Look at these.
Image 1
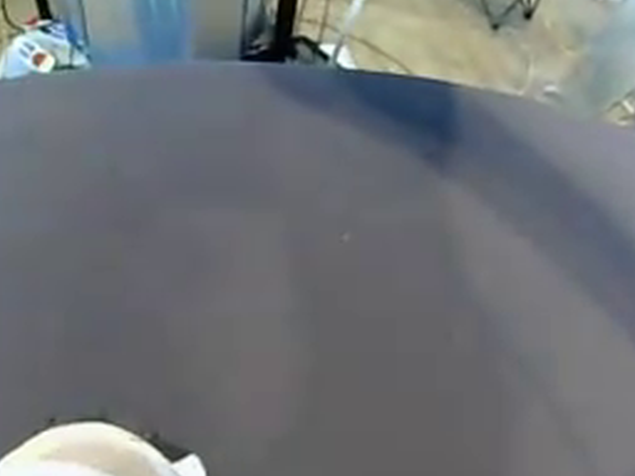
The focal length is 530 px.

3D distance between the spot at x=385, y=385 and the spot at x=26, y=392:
0.19 m
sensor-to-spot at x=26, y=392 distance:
0.23 m
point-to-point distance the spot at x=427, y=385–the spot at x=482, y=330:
0.05 m
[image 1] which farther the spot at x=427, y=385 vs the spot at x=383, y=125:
the spot at x=383, y=125
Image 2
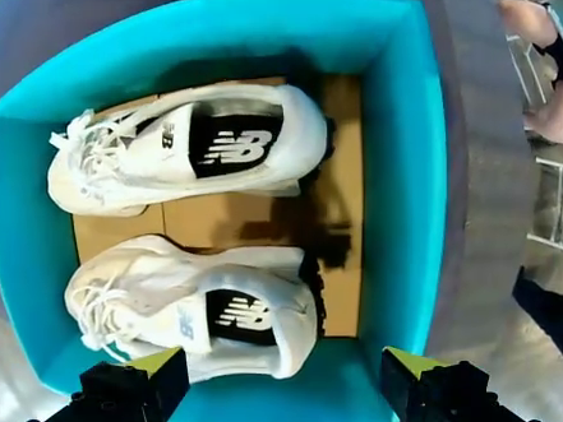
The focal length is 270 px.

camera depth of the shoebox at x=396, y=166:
0.17 m
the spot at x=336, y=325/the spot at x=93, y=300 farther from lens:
the spot at x=336, y=325
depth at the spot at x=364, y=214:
0.26 m
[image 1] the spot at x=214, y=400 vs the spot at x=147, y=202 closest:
the spot at x=214, y=400
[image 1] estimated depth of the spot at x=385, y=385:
0.27 m
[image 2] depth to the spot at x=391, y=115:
0.18 m
